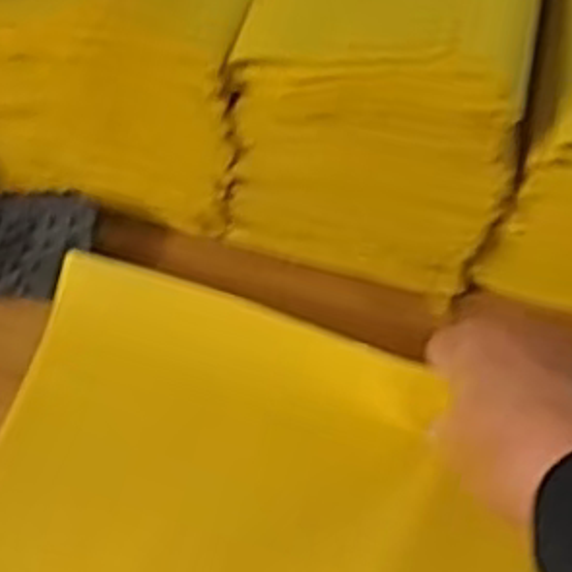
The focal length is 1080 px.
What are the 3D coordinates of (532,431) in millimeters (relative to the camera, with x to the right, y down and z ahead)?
(88, 51, 403)

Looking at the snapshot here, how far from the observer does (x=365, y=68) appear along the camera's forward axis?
0.454 m

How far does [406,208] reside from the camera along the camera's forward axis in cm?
50.1

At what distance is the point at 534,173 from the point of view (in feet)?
1.567

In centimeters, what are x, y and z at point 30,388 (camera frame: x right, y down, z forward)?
(-11.4, 4.6, 48.0)

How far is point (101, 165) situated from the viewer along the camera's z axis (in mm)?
528

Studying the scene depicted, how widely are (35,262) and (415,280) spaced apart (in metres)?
0.184

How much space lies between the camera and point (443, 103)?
1.470 feet

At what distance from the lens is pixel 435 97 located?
0.448 metres

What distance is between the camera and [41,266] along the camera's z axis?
1.678 feet

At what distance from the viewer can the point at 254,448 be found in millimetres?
460

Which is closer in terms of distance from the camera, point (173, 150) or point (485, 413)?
point (485, 413)

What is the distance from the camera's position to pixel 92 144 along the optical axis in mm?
517

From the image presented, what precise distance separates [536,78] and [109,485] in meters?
0.254

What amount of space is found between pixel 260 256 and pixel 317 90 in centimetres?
11.4

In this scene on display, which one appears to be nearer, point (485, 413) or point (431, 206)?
point (485, 413)

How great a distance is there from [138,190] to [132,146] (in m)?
0.035

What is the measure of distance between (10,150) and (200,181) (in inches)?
4.06

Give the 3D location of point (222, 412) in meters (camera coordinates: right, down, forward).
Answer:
(-0.028, 0.053, 0.470)

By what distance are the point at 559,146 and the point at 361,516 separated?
0.564ft

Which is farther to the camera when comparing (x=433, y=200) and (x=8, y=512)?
(x=433, y=200)
